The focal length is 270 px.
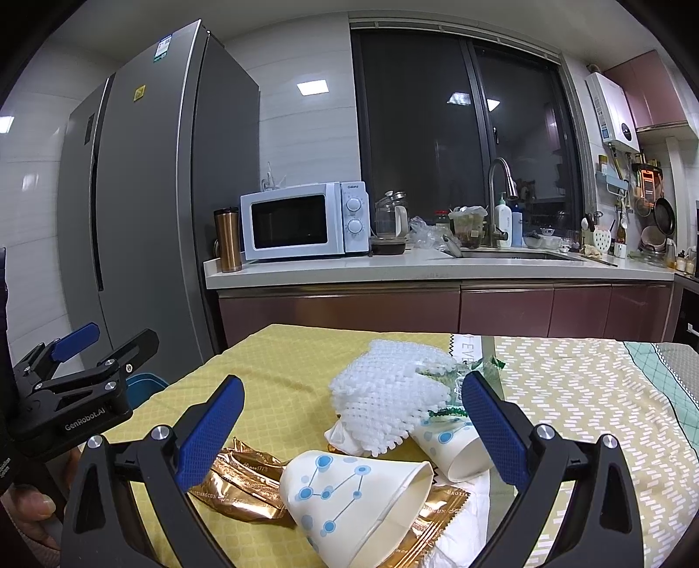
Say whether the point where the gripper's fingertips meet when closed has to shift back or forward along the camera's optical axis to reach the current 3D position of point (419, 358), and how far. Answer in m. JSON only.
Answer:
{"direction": "forward", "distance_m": 0.098}

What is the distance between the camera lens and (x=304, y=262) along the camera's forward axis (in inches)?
33.43

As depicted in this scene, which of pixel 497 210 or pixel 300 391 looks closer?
pixel 300 391

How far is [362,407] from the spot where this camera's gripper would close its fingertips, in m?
0.086

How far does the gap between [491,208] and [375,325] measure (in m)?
0.843

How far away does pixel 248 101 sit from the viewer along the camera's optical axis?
917 millimetres

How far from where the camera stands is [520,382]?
28.9cm

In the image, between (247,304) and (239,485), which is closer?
(239,485)

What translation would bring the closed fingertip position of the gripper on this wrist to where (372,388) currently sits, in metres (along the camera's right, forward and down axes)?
(0.016, 0.081, 0.033)

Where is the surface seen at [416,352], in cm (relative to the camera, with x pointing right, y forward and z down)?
(6.0, 23.9, 4.6)

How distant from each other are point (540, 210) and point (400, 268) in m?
1.238

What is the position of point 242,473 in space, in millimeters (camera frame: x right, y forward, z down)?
(-91, 179, 144)

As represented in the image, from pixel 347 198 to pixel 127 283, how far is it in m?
0.724

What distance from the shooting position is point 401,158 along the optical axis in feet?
3.952

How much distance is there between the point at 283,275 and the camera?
720mm

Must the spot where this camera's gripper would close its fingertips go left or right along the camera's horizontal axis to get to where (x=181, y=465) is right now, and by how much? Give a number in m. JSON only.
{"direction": "left", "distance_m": 0.051}

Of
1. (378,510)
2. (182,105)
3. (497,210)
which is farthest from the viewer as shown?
(497,210)

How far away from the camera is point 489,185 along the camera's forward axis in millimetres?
1048

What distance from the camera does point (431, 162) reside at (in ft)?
3.950

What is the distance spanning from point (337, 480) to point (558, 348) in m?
0.387

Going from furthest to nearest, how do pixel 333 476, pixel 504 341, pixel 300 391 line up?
pixel 504 341 > pixel 300 391 > pixel 333 476

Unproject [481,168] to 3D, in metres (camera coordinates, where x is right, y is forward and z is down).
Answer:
(0.705, 1.196, -0.720)

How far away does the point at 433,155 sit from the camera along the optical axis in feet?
3.913

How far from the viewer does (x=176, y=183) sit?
0.582 metres

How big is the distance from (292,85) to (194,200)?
2.908ft

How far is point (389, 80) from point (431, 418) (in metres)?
1.565

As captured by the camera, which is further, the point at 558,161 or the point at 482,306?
the point at 558,161
